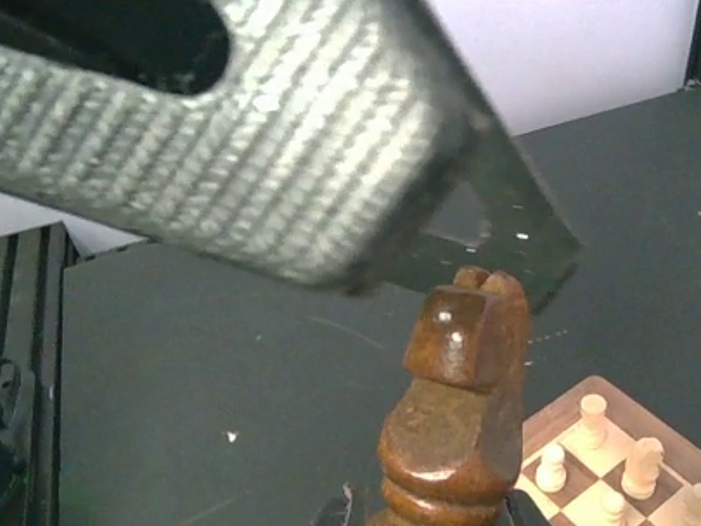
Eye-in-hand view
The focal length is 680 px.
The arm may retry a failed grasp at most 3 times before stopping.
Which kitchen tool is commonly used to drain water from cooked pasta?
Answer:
A colander is commonly used to drain cooked pasta.
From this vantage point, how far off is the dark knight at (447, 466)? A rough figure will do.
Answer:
The photo places the dark knight at (447, 466) at a depth of 7 cm.
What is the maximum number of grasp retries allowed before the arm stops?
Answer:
The arm may retry a failed grasp at most 3 times.
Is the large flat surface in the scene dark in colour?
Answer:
Yes, the large flat surface is dark.
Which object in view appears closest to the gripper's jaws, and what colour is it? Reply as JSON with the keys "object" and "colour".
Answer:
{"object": "chess knight", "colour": "brown"}
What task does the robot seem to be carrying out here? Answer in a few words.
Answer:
Handling chess pieces
